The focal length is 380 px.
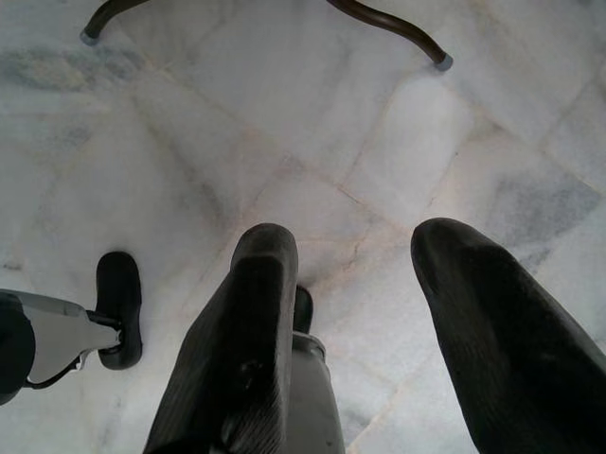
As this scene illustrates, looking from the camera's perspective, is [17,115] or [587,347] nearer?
[587,347]

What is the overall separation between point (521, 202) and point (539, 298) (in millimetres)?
687

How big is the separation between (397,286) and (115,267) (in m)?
0.47

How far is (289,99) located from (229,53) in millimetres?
135

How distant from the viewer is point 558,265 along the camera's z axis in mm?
658

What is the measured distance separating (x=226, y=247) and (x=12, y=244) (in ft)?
1.22

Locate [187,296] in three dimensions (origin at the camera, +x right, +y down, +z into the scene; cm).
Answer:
(-19.8, 12.3, 65.4)

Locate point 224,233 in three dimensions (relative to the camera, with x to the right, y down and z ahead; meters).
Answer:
(-0.134, 0.015, 0.658)

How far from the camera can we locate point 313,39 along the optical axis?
0.68 meters

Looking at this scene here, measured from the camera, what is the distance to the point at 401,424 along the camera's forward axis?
25.33 inches

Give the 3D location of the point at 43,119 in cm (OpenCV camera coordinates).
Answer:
(-45.8, -18.5, 67.1)

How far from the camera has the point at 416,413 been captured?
0.64 m

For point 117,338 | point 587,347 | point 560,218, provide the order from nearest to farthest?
1. point 587,347
2. point 117,338
3. point 560,218

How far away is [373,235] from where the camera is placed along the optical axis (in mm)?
656

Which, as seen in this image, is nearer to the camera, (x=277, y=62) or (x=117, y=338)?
(x=117, y=338)

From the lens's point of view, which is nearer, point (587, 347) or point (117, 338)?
point (587, 347)

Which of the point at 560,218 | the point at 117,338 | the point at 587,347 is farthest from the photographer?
the point at 560,218

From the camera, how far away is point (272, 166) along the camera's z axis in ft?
2.17

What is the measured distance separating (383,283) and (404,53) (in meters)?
0.41

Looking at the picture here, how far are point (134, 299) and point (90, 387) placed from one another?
17.4cm

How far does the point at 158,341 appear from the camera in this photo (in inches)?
25.64

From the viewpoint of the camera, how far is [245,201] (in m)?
0.66

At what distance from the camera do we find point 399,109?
2.196 ft
